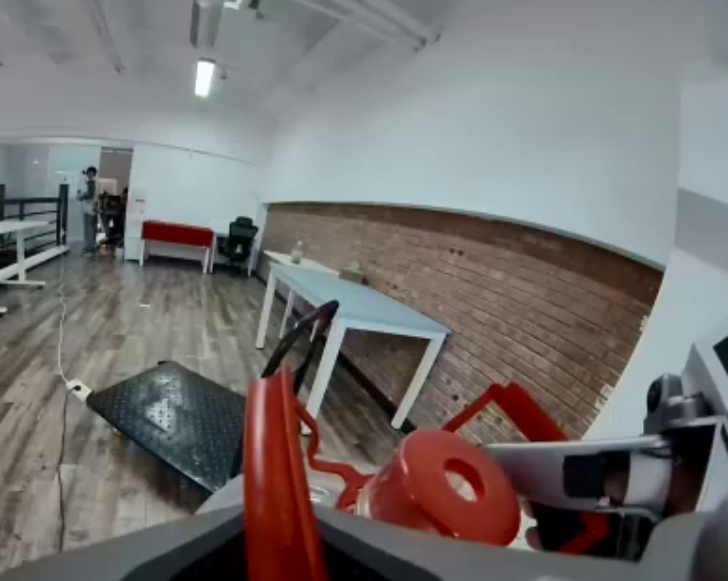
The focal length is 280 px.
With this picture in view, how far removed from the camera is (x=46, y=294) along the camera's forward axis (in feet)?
5.810

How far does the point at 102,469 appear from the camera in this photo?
2.104 ft

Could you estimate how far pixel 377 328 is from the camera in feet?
4.706

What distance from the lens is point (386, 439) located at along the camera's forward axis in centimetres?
167.0

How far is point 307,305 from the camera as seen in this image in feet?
10.873

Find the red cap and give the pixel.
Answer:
[448,487]

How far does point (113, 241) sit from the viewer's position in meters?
4.230

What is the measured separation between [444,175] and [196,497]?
7.434ft

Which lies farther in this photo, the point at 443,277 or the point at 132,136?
the point at 132,136

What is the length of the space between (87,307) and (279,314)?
7.131 ft

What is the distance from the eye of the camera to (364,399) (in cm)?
205.7

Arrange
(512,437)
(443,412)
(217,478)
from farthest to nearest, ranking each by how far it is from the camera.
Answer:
(443,412), (512,437), (217,478)

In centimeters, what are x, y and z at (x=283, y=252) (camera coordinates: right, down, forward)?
(-119.8, -60.6, 428.2)

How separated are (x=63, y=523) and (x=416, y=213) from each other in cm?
260.7

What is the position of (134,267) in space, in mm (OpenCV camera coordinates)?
(-3514, -563, 3573)

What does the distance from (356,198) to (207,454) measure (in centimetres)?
246.4

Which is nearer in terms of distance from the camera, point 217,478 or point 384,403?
point 217,478

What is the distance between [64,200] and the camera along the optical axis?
3.288 m
